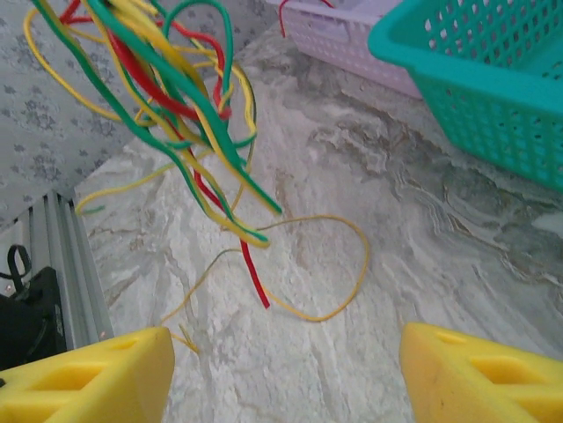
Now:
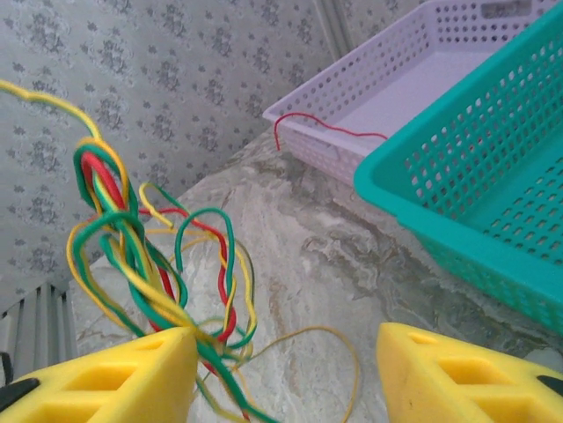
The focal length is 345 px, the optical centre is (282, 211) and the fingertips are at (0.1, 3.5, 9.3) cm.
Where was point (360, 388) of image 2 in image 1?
[368, 260]
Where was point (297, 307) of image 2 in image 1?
[304, 193]
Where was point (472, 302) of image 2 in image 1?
[484, 177]
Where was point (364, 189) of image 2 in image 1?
[379, 46]
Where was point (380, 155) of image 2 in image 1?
[399, 14]
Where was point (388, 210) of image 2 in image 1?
[406, 62]
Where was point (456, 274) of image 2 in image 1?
[471, 150]
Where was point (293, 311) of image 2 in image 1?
[300, 196]
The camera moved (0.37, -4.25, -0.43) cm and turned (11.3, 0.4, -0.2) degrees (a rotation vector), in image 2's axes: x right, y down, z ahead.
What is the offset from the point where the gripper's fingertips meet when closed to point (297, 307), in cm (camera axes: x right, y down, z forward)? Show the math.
In image 1: (304, 193)
Lens distortion: small
Without the rotation = (304, 193) rotated by (-11.3, -0.4, 0.2) degrees = (302, 261)
Parallax in y = 261 − 307 = -46 px
Pixels from centre = 261 − 211 = 50 px
Depth = (focal length × move down − pixels from centre × move ahead) ÷ parallax = (345 × (-4.25) − 50 × (-0.43)) ÷ (-46) = (-1466.25 − (-21.5)) ÷ (-46) = -1444.75 ÷ (-46) = 31.4 cm
Right of the camera = (x − centre x) × depth ÷ focal length = (297 − 282) × 31.4 ÷ 345 = 1.4 cm
Down from the camera = (y − centre y) × depth ÷ focal length = (307 − 211) × 31.4 ÷ 345 = 8.7 cm
From the fingertips = (right, down, depth) − fingertips = (1.4, 8.7, 31.4) − (0.1, 3.5, 9.3) = (1.3, 5.2, 22.1) cm
Between the fingers? no
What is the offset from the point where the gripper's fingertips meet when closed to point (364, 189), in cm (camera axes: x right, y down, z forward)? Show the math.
In image 1: (379, 46)
Lens distortion: small
Without the rotation = (379, 46) rotated by (-11.3, -0.4, 0.2) degrees = (370, 124)
Parallax in y = 124 − 189 = -65 px
Pixels from centre = 124 − 211 = -87 px
Depth = (focal length × move down − pixels from centre × move ahead) ÷ parallax = (345 × (-4.25) − (-87) × (-0.43)) ÷ (-65) = (-1466.25 − 37.41) ÷ (-65) = -1503.66 ÷ (-65) = 23.1 cm
Right of the camera = (x − centre x) × depth ÷ focal length = (364 − 282) × 23.1 ÷ 345 = 5.5 cm
Down from the camera = (y − centre y) × depth ÷ focal length = (189 − 211) × 23.1 ÷ 345 = -1.5 cm
From the fingertips = (right, down, depth) − fingertips = (5.5, -1.5, 23.1) − (0.1, 3.5, 9.3) = (5.4, -5.0, 13.8) cm
Between the fingers? no
